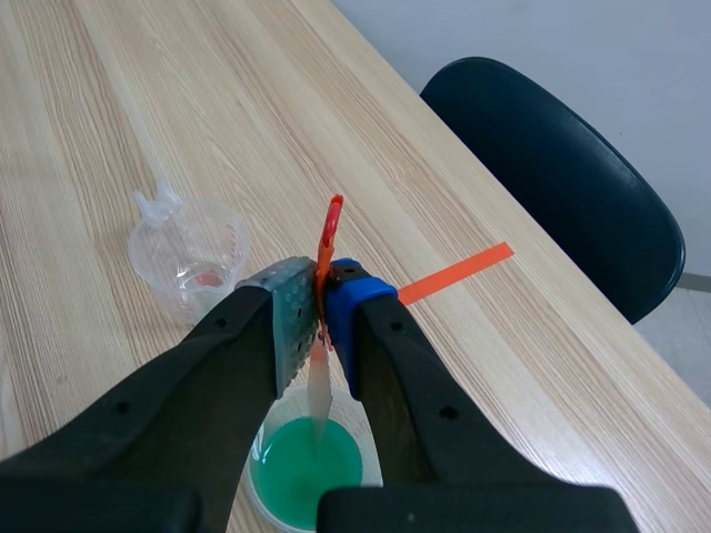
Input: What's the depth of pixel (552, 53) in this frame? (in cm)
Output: 84.2 cm
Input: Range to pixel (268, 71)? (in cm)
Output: 62.2 cm
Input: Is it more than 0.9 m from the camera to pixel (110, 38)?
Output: no
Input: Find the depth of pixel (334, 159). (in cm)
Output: 54.8 cm
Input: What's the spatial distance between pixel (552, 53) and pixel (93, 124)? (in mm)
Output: 807 mm
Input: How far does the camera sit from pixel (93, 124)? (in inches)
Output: 20.4 in
